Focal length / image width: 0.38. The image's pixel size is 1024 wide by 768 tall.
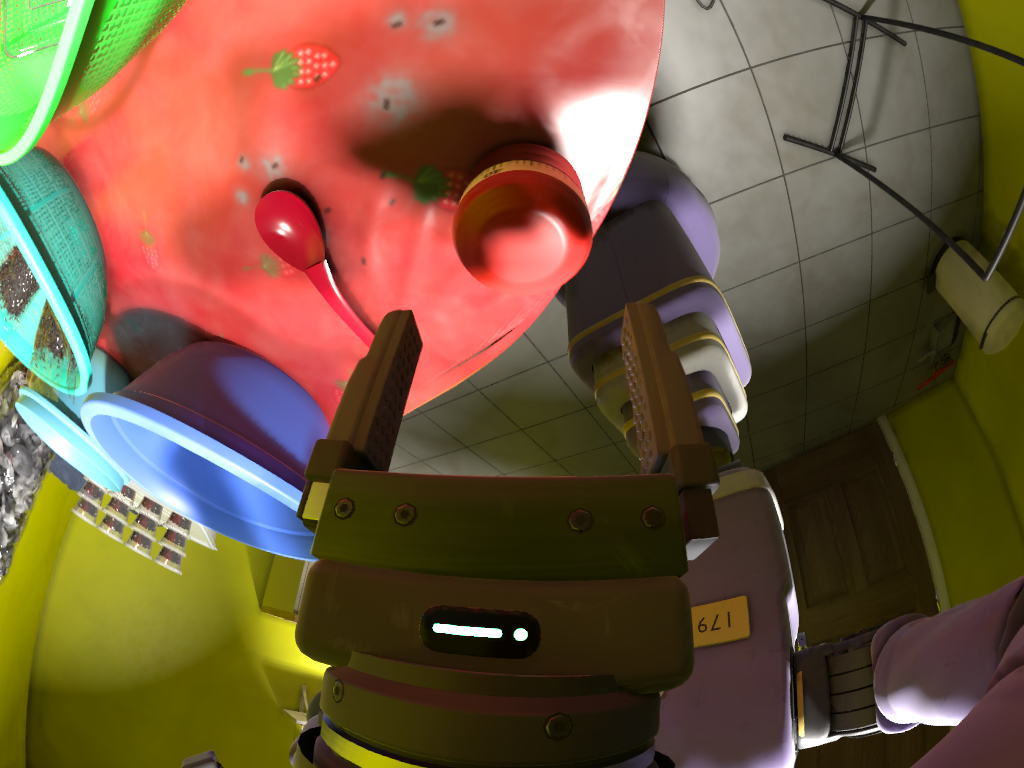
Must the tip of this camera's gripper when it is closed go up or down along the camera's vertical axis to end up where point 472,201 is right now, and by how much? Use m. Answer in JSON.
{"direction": "up", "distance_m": 0.053}

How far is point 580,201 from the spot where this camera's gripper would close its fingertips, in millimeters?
63

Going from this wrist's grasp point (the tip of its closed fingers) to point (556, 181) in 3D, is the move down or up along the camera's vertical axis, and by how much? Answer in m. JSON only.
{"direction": "up", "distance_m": 0.061}

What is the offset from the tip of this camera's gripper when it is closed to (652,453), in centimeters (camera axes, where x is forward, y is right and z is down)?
(-4.1, 3.1, 3.7)

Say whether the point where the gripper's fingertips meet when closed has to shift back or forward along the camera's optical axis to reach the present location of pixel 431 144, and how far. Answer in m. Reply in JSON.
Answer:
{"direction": "forward", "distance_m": 0.048}

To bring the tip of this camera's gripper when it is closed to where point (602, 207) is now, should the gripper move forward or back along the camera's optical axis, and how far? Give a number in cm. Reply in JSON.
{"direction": "forward", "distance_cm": 7.1}

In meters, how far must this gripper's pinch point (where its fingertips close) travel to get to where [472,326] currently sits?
0.149

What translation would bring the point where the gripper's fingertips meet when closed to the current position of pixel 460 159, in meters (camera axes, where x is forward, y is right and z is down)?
(0.054, -0.029, -0.098)

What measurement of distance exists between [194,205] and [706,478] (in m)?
0.325

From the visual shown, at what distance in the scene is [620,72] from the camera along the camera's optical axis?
14.1 centimetres

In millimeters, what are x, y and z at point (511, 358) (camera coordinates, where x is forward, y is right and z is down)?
(1323, -2, -86)

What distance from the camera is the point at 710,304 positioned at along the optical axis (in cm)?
48.3

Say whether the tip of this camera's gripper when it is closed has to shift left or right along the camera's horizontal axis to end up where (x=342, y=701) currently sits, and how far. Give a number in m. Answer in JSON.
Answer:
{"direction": "left", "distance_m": 0.026}

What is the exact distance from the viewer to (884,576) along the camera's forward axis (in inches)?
42.64

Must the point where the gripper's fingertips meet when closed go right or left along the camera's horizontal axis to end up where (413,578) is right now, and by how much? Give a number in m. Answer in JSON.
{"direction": "left", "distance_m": 0.019}

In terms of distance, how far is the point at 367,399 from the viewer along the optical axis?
10.1 cm

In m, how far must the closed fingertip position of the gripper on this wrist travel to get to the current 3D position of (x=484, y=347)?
0.161

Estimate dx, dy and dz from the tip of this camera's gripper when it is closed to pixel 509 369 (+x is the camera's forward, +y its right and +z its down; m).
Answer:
(1.236, -0.011, -0.030)

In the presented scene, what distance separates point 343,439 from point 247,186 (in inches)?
8.28

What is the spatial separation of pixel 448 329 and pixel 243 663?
2471 millimetres
